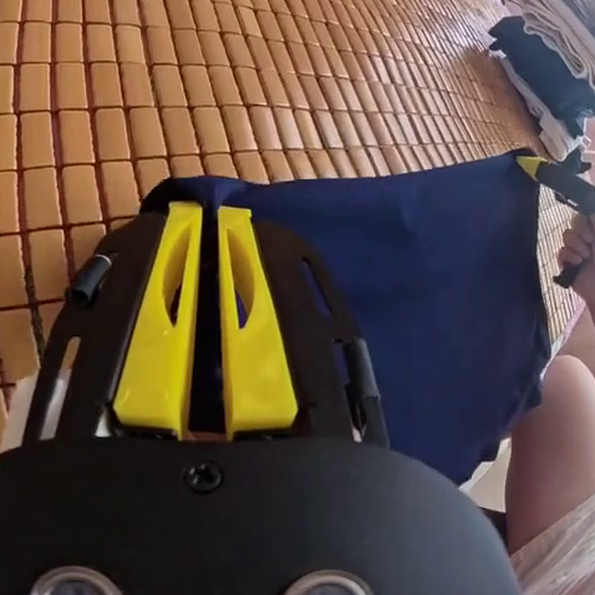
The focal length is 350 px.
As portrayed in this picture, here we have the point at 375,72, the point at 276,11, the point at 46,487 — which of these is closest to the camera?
the point at 46,487

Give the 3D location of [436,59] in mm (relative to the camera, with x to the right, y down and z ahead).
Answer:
(264, -383, 494)

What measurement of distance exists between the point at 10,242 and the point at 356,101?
0.372 metres

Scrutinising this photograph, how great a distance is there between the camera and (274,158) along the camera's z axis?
0.288m

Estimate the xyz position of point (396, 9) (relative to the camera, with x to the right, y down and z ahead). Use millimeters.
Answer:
(203, -471, 462)

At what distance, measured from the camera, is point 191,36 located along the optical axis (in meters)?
0.248

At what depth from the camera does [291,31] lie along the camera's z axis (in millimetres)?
319

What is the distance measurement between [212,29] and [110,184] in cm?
19.7

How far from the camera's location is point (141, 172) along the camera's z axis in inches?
8.61

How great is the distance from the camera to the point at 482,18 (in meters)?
0.739

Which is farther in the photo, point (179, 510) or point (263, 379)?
point (263, 379)

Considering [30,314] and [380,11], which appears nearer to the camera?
[30,314]

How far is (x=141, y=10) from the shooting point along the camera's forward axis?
0.729 ft

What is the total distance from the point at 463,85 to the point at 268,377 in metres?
0.676

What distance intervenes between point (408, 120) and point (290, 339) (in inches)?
16.94

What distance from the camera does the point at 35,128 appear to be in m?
0.174

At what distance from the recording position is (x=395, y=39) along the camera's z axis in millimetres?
437

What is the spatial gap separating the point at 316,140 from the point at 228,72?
0.108 meters

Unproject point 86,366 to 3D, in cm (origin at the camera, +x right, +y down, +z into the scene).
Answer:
(-4.3, 1.7, 6.6)

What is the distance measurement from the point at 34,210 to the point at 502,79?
3.110 ft

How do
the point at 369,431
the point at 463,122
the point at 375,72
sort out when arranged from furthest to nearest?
the point at 463,122, the point at 375,72, the point at 369,431

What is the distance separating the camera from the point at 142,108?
221mm

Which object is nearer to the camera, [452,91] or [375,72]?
[375,72]
